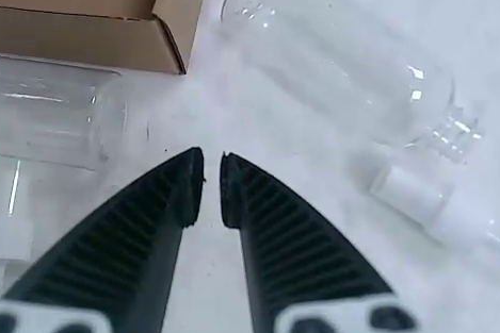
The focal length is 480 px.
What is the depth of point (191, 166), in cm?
13.1
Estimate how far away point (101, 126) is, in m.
0.22
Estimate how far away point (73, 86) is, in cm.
22.6
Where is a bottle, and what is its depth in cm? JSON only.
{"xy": [321, 47], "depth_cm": 22.3}
